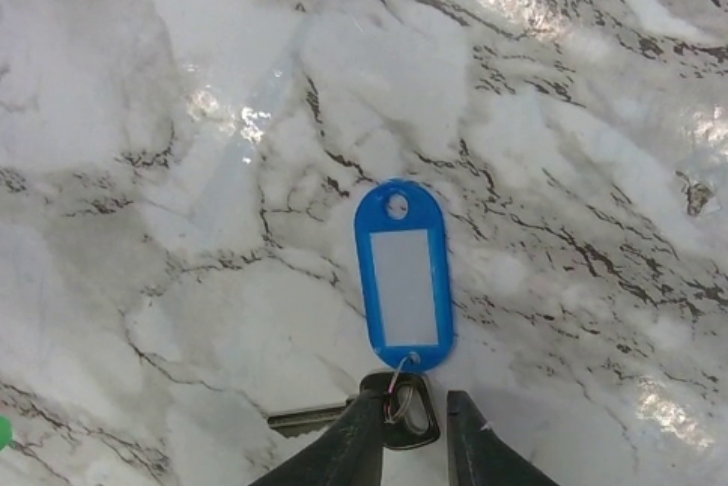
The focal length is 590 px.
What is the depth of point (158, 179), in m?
0.16
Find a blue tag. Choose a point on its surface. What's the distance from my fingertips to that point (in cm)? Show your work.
Where the fingertips would meet: pixel (413, 405), depth ≈ 14.9 cm
Blue tag: pixel (400, 232), depth ≈ 14.6 cm
Forward = object depth - fingertip depth = 14.6 - 14.9 = -0.3 cm
Right of the fingertips ≈ -0.3 cm
Down from the fingertips ≈ -4.3 cm
Distance = sqrt(forward^2 + right^2 + down^2) = sqrt((-0.3)^2 + (-0.3)^2 + (-4.3)^2) = 4.3 cm
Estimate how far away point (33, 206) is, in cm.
17.2
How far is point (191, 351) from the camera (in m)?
0.17
